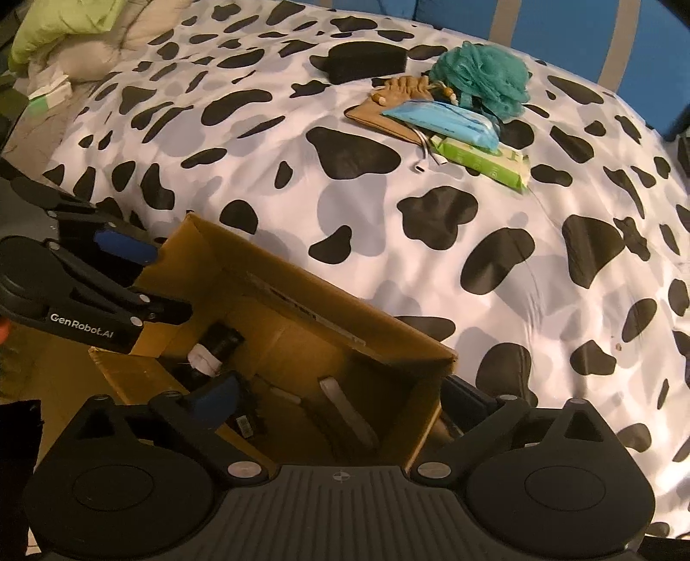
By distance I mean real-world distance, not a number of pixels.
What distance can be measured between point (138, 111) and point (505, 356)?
61.6 cm

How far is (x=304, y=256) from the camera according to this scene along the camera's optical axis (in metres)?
0.292

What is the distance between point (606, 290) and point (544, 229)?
0.282 feet

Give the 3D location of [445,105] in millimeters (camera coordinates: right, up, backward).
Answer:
(124, 230, -316)

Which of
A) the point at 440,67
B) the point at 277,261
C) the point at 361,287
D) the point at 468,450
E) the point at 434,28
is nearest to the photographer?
the point at 468,450

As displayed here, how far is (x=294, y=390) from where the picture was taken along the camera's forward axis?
1.178 ft

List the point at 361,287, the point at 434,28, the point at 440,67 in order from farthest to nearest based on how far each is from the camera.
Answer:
the point at 434,28
the point at 440,67
the point at 361,287

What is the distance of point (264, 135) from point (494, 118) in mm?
271

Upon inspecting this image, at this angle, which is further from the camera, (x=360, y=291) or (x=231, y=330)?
(x=231, y=330)

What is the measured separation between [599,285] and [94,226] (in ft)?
1.378

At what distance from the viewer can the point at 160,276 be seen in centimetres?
26.9

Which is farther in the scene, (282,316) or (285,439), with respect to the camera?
(282,316)

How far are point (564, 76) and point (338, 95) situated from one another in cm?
43.0

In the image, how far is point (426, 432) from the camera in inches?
7.15

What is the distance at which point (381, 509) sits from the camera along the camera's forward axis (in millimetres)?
47

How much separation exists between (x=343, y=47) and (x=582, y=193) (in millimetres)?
376

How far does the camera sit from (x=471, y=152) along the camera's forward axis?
0.283 meters

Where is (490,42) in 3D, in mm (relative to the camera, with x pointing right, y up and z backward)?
(288, 493, -421)

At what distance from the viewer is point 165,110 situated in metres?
0.372

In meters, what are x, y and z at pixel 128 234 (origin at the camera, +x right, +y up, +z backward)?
(-0.159, 0.050, -0.203)

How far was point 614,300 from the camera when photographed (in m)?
0.224

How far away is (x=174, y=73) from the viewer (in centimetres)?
43.6

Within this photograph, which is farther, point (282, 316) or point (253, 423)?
point (282, 316)
